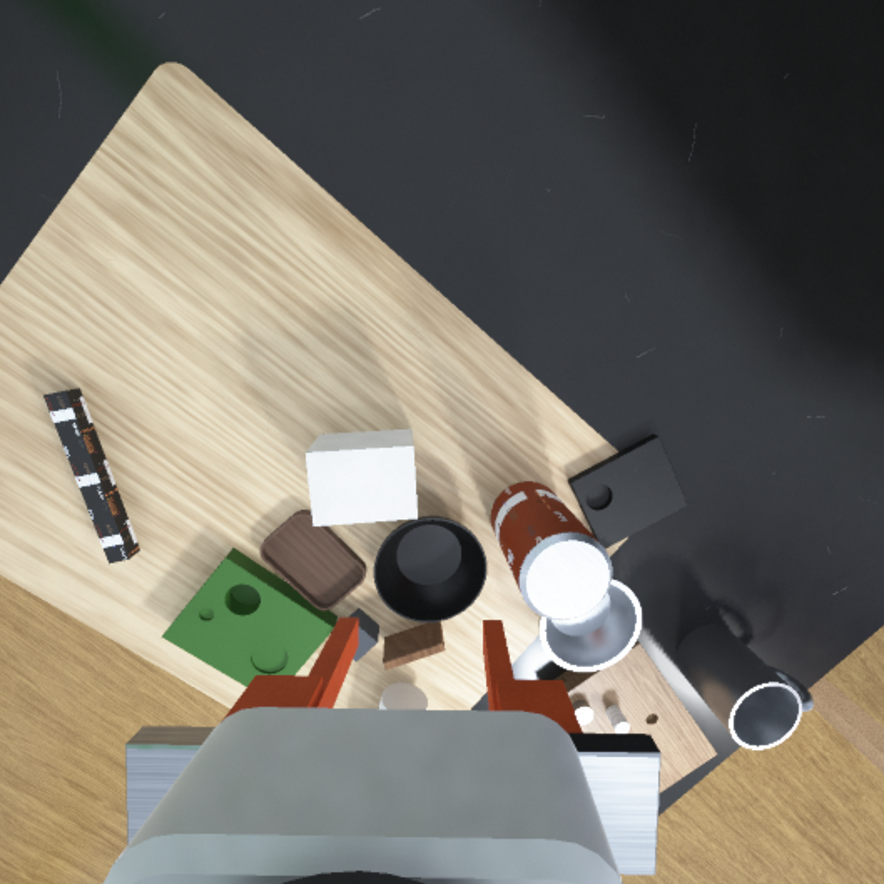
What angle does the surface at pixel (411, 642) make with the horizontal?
About 90 deg.
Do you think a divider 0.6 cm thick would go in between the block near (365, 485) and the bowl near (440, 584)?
Yes.
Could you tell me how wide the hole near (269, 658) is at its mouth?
About 3.2 cm.
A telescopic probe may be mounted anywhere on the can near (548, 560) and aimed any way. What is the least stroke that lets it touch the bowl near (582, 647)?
About 2.9 cm.
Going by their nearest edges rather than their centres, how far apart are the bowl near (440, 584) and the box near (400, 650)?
About 2.1 cm.
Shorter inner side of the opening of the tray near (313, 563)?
About 5.3 cm.
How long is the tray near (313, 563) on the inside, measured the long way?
About 8.2 cm.
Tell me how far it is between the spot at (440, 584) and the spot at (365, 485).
About 14.1 cm.
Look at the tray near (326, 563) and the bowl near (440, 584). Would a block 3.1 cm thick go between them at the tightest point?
No.
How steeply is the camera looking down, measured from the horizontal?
About 76 deg.
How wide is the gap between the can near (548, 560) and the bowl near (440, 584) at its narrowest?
About 1.4 cm.
